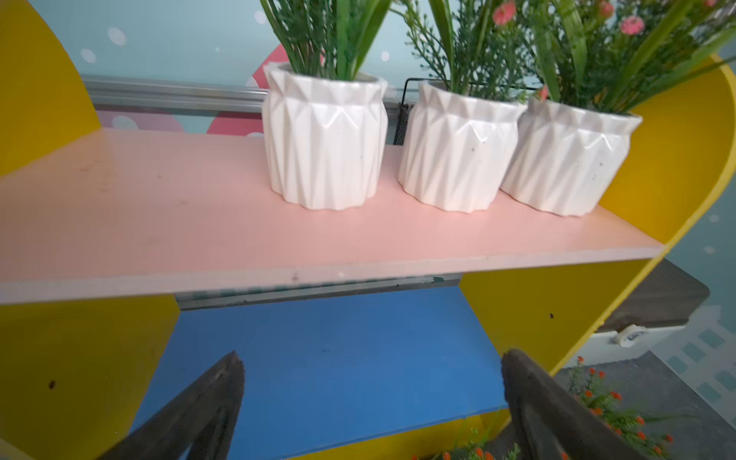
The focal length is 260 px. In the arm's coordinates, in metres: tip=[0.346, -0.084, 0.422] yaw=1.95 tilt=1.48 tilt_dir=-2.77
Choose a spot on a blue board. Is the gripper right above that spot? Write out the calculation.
Blue board: at (361, 368)
Where the gripper would land: (369, 383)
Error right in the image ≈ 0.017 m (measured parallel to the ground, though from here the point appears left of the landing spot)
Error up in the image ≈ 0.153 m
Image right, in the arm's axes = (cos(yaw), sin(yaw)) = (cos(1.95), sin(1.95)) = (-0.370, 0.929)
Image up, in the arm's axes = (-sin(yaw), cos(yaw)) = (-0.929, -0.370)
Move = error right × image right + error up × image up = 0.017 × (-0.370, 0.929) + 0.153 × (-0.929, -0.370) = (-0.148, -0.041) m
Target = tip + move = (0.346, -0.084) + (-0.148, -0.041) = (0.198, -0.125) m
Length of the move = √((-0.148)² + (-0.041)²) = 0.154 m
Lined up (within 0.02 m)? 0.154 ≥ 0.02, so no
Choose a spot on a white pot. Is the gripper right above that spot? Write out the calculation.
White pot: at (326, 120)
Where the gripper would land: (369, 383)
Error right in the image ≈ -0.035 m
Error up in the image ≈ 0.115 m
Image right, in the arm's axes = (cos(yaw), sin(yaw)) = (cos(1.95), sin(1.95)) = (-0.370, 0.929)
Image up, in the arm's axes = (-sin(yaw), cos(yaw)) = (-0.929, -0.370)
Move = error right × image right + error up × image up = -0.035 × (-0.370, 0.929) + 0.115 × (-0.929, -0.370) = (-0.094, -0.075) m
Target = tip + move = (0.346, -0.084) + (-0.094, -0.075) = (0.252, -0.159) m
Length of the move = √((-0.094)² + (-0.075)²) = 0.120 m
Lined up (within 0.02 m)? 0.120 ≥ 0.02, so no
